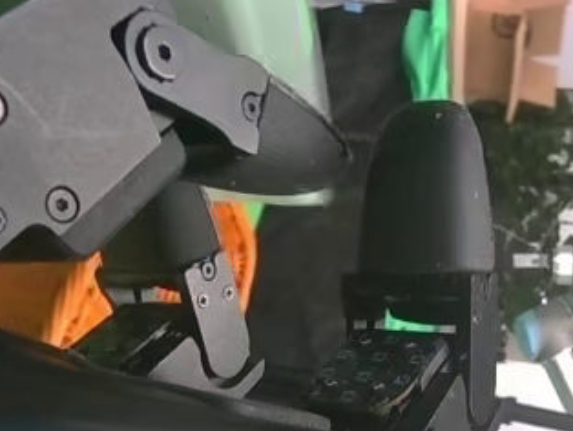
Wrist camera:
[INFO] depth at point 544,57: 2496 mm
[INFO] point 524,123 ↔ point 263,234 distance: 3707 mm
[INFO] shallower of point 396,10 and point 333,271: point 333,271
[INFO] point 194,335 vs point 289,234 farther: point 289,234
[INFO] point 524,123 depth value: 4435 mm
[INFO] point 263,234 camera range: 1127 mm
